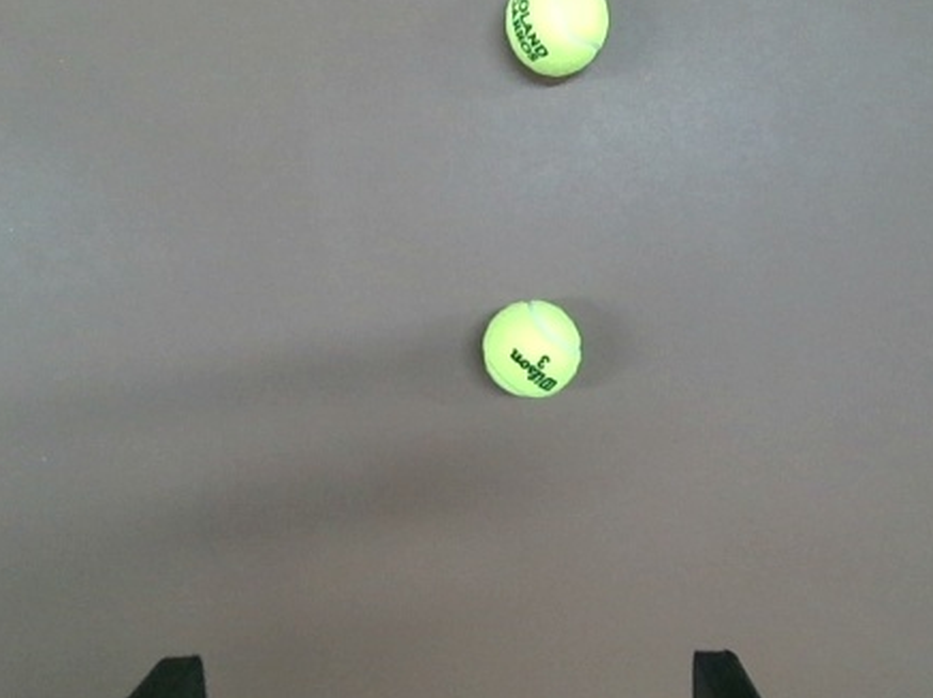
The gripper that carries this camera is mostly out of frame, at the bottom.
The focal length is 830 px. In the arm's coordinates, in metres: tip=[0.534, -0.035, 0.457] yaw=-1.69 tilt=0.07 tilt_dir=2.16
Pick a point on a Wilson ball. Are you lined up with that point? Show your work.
Wilson ball: at (530, 349)
Where the gripper would land: (514, 359)
Error right in the picture ≈ 0.011 m
Error up in the picture ≈ 0.007 m
Picture right, in the arm's axes = (cos(yaw), sin(yaw)) = (cos(-1.69), sin(-1.69)) = (-0.119, -0.993)
Picture up, in the arm's axes = (-sin(yaw), cos(yaw)) = (0.993, -0.119)
Move = error right × picture right + error up × picture up = 0.011 × (-0.119, -0.993) + 0.007 × (0.993, -0.119) = (0.006, -0.012) m
Target = tip + move = (0.534, -0.035) + (0.006, -0.012) = (0.540, -0.047) m
Distance to move = √(0.006² + (-0.012)²) = 0.013 m
Lined up (within 0.02 m)? 0.013 < 0.02, so yes
